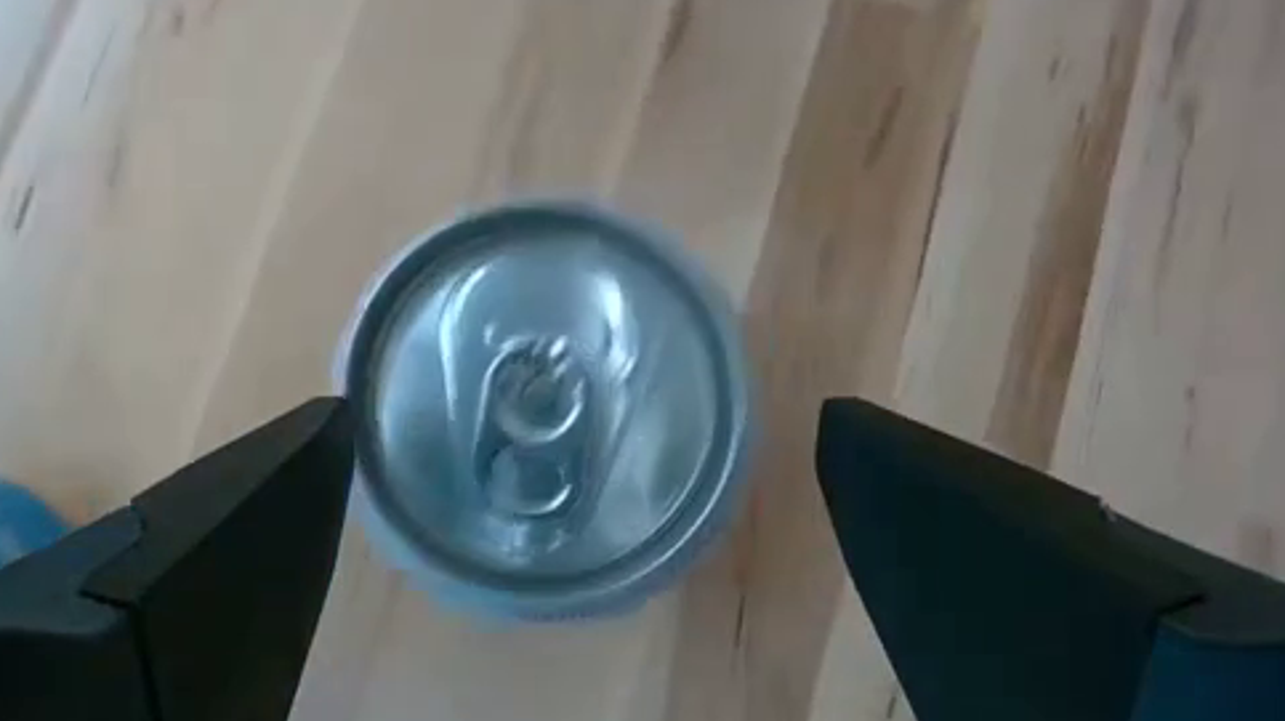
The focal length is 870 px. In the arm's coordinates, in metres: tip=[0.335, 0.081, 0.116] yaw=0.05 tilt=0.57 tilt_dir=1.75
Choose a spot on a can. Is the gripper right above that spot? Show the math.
Can: pixel (546, 373)
Where the gripper would land: (598, 441)
Error right in the image: about -0.007 m
Error up in the image: about 0.009 m
Image right, in the arm's axes = (cos(yaw), sin(yaw)) = (cos(0.05), sin(0.05)) = (0.999, 0.050)
Image up, in the arm's axes = (-sin(yaw), cos(yaw)) = (-0.050, 0.999)
Move = error right * image right + error up * image up = -0.007 * (0.999, 0.050) + 0.009 * (-0.050, 0.999) = (-0.007, 0.009) m
Goal = tip + move = (0.335, 0.081) + (-0.007, 0.009) = (0.328, 0.090) m
Length of the move = sqrt((-0.007)^2 + 0.009^2) = 0.011 m
Lined up (within 0.02 m)? 0.011 < 0.02, so yes
